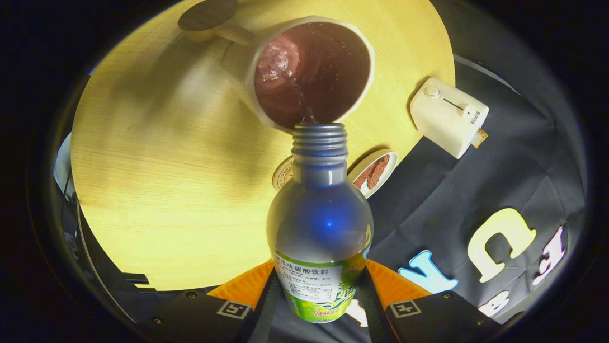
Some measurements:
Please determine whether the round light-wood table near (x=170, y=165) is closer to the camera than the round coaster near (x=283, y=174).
Yes.
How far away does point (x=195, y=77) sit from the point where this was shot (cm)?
Around 13.9 centimetres.
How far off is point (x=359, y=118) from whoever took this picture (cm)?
I'd estimate 31.8 centimetres.
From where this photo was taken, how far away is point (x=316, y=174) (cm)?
Maybe 8.4 centimetres.
